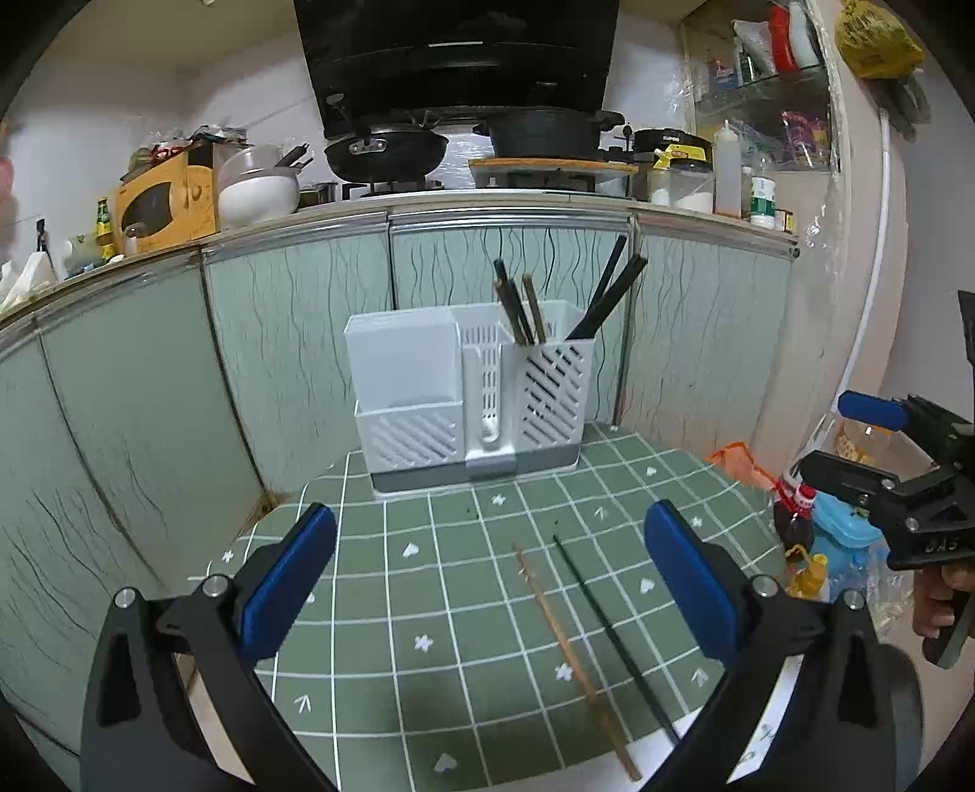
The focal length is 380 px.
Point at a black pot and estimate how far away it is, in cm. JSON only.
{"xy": [556, 133], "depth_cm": 70.2}
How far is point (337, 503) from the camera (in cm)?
38.0
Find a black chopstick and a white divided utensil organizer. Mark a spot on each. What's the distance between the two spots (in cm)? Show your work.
Black chopstick: pixel (594, 301), depth ≈ 34.4 cm
White divided utensil organizer: pixel (455, 405), depth ≈ 35.5 cm
Gap across the image ≈ 16.8 cm
Depth gap = 35.5 - 34.4 = 1.1 cm
Straight-line distance = sqrt(gap across the image^2 + depth gap^2) = sqrt(16.8^2 + 1.1^2) = 16.8 cm
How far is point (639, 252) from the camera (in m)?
0.615
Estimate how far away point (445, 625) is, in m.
0.257
